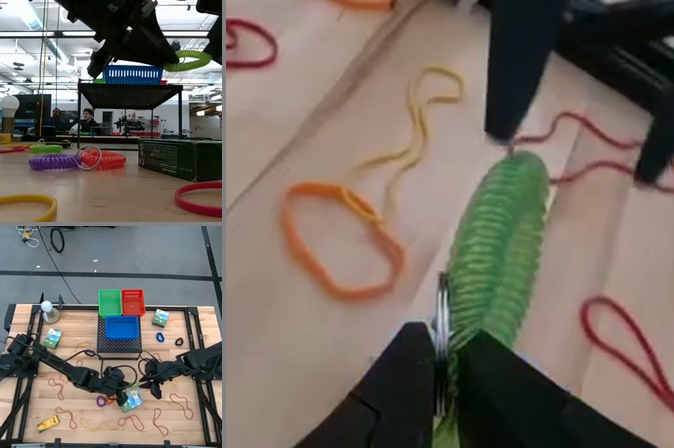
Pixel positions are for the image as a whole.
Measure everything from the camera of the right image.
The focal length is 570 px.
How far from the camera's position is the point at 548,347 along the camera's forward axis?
0.915 ft

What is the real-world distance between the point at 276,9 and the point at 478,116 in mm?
136

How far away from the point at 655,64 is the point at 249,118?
0.31 meters

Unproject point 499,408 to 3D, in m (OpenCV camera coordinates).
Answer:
(0.006, 0.023, 0.071)

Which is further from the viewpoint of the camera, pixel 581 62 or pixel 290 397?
pixel 581 62

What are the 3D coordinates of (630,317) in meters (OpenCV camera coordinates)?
(0.097, 0.051, 0.316)

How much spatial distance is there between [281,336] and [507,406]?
17.0cm

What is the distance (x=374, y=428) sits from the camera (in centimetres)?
6.4

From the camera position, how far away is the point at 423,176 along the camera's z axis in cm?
30.8

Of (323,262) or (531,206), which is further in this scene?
(323,262)

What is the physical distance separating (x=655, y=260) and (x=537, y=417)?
304 millimetres

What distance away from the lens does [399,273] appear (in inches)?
10.43

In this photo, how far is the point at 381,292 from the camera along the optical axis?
10.03 inches

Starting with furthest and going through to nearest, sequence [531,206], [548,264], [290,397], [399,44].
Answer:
[399,44] > [548,264] > [290,397] > [531,206]

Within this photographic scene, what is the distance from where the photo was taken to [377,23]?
1.209ft

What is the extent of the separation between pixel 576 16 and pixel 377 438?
0.41 metres

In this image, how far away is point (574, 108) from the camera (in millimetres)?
408

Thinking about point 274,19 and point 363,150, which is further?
point 274,19

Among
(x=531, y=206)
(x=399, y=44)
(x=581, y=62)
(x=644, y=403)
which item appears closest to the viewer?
(x=531, y=206)

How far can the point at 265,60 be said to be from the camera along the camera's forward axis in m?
0.31

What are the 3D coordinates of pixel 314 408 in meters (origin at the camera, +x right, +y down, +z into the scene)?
(-0.052, 0.071, 0.212)

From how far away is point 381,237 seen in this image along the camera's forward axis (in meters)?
0.27

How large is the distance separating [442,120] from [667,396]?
0.19 metres
